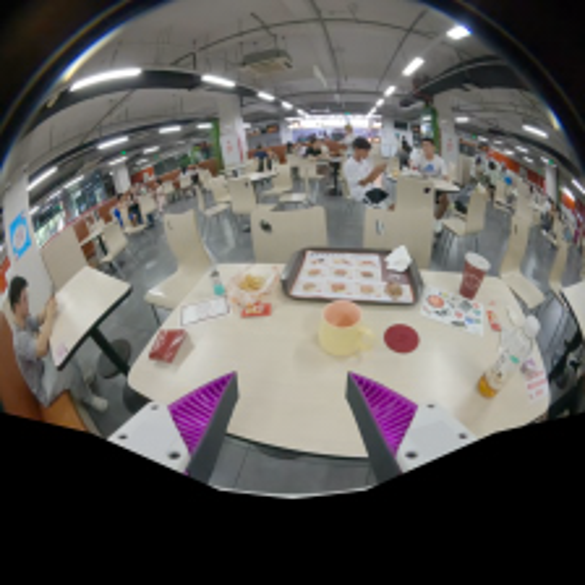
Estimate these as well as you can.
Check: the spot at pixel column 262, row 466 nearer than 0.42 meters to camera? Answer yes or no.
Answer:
No.
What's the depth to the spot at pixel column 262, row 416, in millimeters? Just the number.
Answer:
393
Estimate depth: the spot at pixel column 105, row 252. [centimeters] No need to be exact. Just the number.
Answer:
276
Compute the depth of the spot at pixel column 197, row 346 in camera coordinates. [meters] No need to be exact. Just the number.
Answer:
0.56
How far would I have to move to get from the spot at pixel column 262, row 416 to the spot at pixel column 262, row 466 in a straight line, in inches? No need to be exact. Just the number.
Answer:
31
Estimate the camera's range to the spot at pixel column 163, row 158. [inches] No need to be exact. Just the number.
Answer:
239
